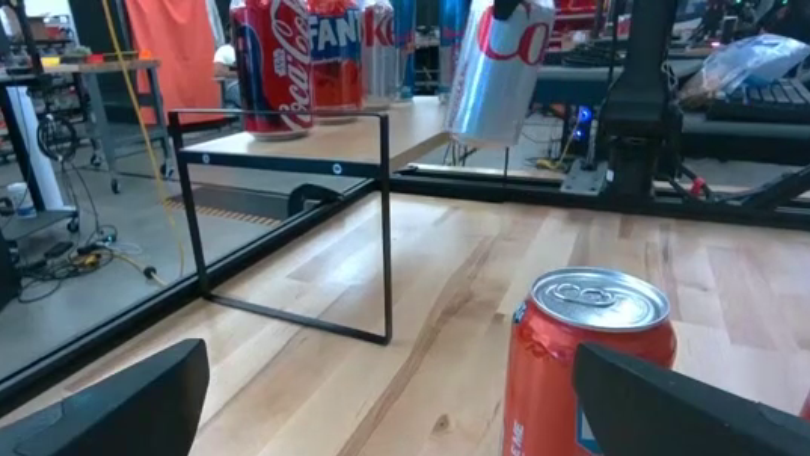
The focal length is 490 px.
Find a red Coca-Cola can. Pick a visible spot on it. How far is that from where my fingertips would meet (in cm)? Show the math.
Where the fingertips would meet: pixel (393, 362), depth: about 11.0 cm
Red Coca-Cola can: pixel (269, 21), depth: about 38.9 cm
Ahead = object depth - fingertip depth = 38.9 - 11.0 = 27.9 cm
Right of the fingertips: about -7.4 cm
Down from the fingertips: about -22.3 cm
Straight-line distance = sqrt(ahead^2 + right^2 + down^2) = sqrt(27.9^2 + (-7.4)^2 + (-22.3)^2) = 36.5 cm
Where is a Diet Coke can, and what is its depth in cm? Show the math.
Pixel: (506, 38)
Edge pixels: (459, 60), (535, 79)
Apparent span = sqrt((535 - 459)^2 + (79 - 60)^2) = 78 px
Real span: about 6.2 cm
Depth = focal length * real span / apparent span = 490 * 6.2 / 78 = 38.9 cm
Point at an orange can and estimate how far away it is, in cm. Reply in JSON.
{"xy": [590, 304], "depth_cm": 20.0}
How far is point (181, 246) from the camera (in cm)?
295.5
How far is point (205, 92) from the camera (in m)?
5.081
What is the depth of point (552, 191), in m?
0.685
